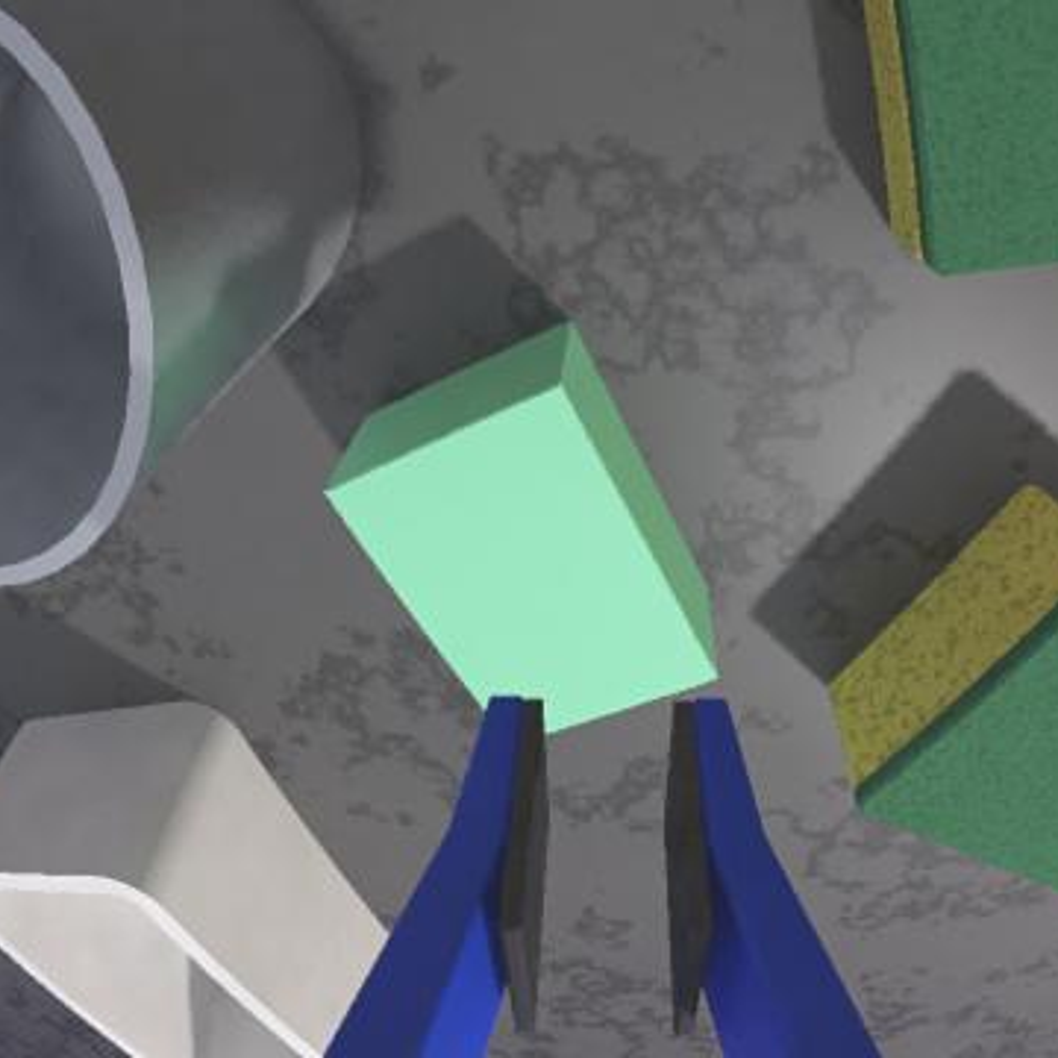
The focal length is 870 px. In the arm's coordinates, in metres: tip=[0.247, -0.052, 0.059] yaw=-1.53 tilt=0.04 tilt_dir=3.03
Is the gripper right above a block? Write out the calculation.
Block: at (530, 536)
Spot straight below the gripper: (613, 524)
Error right in the picture ≈ -0.014 m
Error up in the picture ≈ -0.002 m
Picture right, in the arm's axes = (cos(yaw), sin(yaw)) = (cos(-1.53), sin(-1.53)) = (0.041, -0.999)
Picture up, in the arm's axes = (-sin(yaw), cos(yaw)) = (0.999, 0.041)
Move = error right × picture right + error up × picture up = -0.014 × (0.041, -0.999) + (-0.002) × (0.999, 0.041) = (-0.003, 0.014) m
Goal = tip + move = (0.247, -0.052) + (-0.003, 0.014) = (0.244, -0.038) m
Distance to move = √((-0.003)² + 0.014²) = 0.014 m
Lined up (within 0.02 m)? 0.014 < 0.02, so yes
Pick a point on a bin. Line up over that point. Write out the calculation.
Bin: at (180, 856)
Spot straight below the gripper: (613, 524)
Error right in the picture ≈ -0.106 m
Error up in the picture ≈ -0.091 m
Picture right, in the arm's axes = (cos(yaw), sin(yaw)) = (cos(-1.53), sin(-1.53)) = (0.041, -0.999)
Picture up, in the arm's axes = (-sin(yaw), cos(yaw)) = (0.999, 0.041)
Move = error right × picture right + error up × picture up = -0.106 × (0.041, -0.999) + (-0.091) × (0.999, 0.041) = (-0.095, 0.102) m
Goal = tip + move = (0.247, -0.052) + (-0.095, 0.102) = (0.152, 0.050) m
Distance to move = √((-0.095)² + 0.102²) = 0.139 m
Lined up before moving (within 0.02 m)? 0.139 ≥ 0.02, so no
